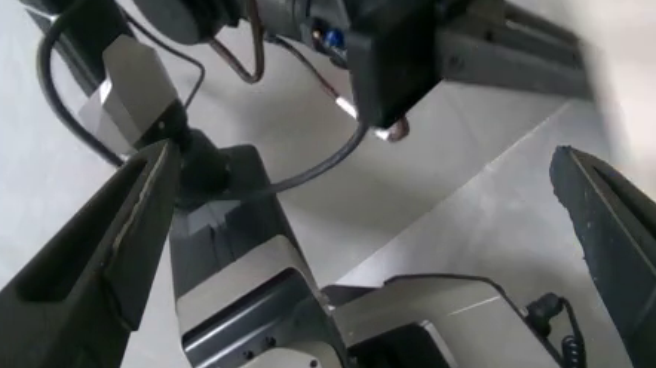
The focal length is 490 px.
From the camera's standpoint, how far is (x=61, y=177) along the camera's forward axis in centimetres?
71.1

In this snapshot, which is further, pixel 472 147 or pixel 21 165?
pixel 472 147

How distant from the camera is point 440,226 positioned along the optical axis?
96.2 centimetres

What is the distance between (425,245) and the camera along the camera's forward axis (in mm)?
956

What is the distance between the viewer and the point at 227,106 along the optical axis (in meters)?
0.763

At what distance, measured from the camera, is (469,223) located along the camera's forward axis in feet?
3.036

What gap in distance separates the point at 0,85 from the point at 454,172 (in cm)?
77.3

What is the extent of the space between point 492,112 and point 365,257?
40.0cm

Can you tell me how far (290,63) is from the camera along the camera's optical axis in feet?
2.450

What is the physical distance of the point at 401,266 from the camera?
0.964m

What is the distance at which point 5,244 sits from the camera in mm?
740

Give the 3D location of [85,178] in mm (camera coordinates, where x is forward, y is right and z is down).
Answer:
(727, -362, -8)

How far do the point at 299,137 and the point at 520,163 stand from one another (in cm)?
43.4

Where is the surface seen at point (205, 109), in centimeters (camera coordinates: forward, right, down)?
(75.3, -18.9, -11.7)

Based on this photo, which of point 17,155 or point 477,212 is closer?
point 17,155

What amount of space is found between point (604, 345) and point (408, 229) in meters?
0.414

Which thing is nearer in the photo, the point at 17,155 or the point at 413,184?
the point at 17,155

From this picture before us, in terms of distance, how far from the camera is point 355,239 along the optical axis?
3.343ft

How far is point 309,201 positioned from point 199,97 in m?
0.295

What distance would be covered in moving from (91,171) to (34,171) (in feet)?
0.238

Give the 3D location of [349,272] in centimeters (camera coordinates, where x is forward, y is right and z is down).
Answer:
(104.9, 4.8, 18.9)
